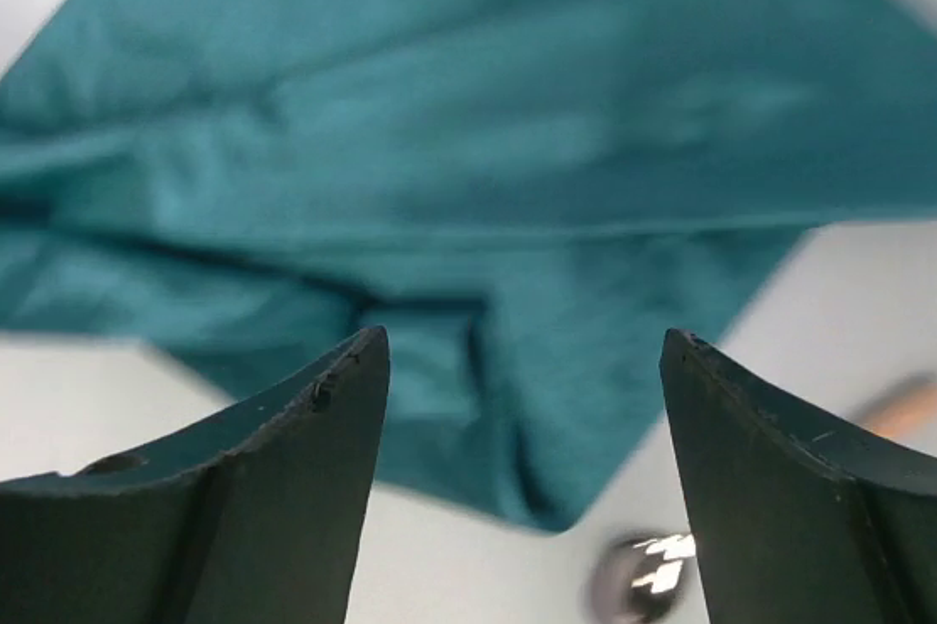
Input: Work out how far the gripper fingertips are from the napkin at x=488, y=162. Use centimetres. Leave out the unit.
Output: 13.9
